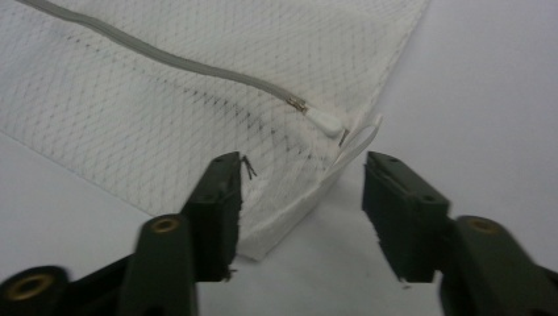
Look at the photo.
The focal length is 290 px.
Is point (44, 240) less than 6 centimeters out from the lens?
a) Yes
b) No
b
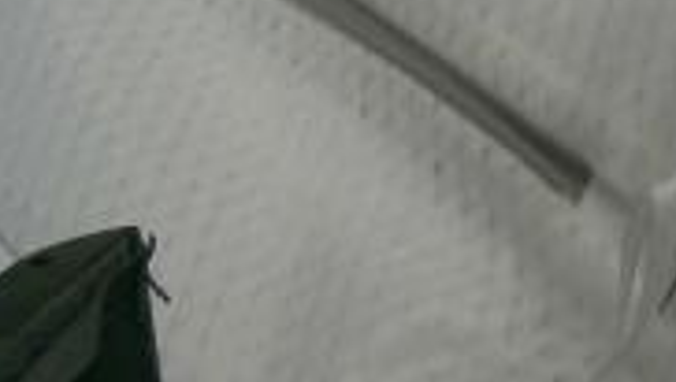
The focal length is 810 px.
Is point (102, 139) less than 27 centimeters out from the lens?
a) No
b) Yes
b
